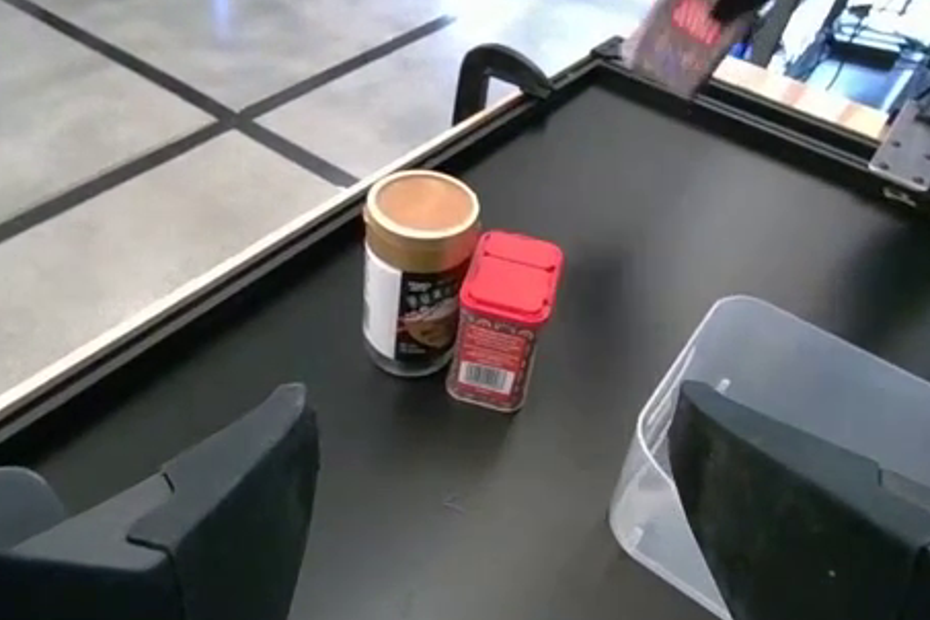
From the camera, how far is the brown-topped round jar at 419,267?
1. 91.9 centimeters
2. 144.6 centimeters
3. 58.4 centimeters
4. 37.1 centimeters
4. 37.1 centimeters

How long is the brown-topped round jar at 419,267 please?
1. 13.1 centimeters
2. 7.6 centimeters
1. 13.1 centimeters

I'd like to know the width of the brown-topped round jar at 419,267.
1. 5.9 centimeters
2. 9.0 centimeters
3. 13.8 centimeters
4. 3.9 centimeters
1. 5.9 centimeters

